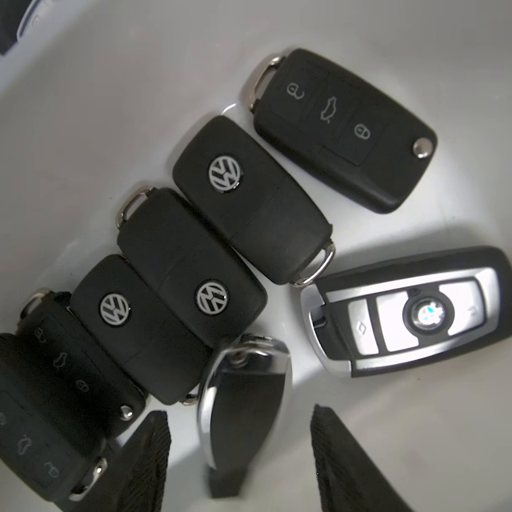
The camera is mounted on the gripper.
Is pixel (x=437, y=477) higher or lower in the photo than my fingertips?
Lower.

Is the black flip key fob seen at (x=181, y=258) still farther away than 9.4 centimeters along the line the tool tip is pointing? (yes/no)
No.

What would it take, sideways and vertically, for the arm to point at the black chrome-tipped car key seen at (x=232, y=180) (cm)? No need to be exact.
0 centimeters left / 6 centimeters up.

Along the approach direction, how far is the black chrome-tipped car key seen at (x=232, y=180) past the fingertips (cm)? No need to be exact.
About 5 centimeters.

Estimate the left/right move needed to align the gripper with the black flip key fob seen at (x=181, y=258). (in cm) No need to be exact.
2 centimeters left.

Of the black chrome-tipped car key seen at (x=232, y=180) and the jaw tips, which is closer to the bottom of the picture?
The jaw tips.

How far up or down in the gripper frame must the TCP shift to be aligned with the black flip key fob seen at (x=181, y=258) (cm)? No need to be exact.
4 centimeters up.

